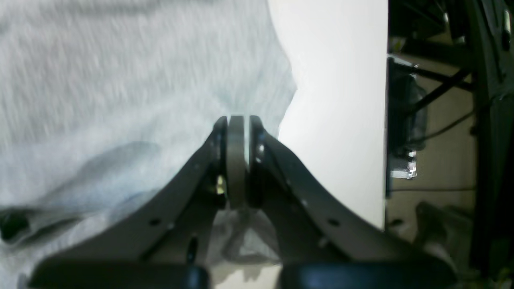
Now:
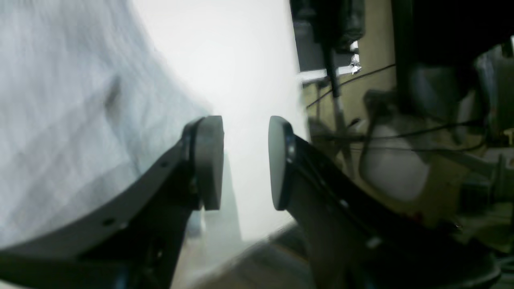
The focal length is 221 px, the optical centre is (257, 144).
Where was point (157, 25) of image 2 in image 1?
hidden
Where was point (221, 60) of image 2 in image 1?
hidden
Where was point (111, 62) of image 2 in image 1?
hidden
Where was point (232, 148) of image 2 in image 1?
hidden
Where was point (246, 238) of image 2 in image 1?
out of view
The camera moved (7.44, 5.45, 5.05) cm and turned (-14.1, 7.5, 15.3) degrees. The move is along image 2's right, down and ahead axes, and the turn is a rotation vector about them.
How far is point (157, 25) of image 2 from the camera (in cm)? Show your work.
In image 1: hidden, so can't triangulate
Estimated depth: about 17.4 cm
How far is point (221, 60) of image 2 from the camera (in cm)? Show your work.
In image 1: hidden, so can't triangulate
Estimated depth: about 20.6 cm
